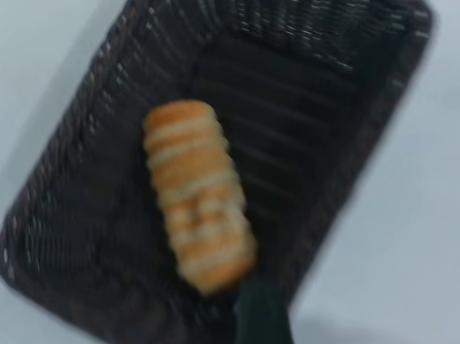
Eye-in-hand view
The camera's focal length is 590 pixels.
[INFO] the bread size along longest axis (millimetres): 152
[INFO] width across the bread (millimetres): 68
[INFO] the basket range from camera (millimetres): 490
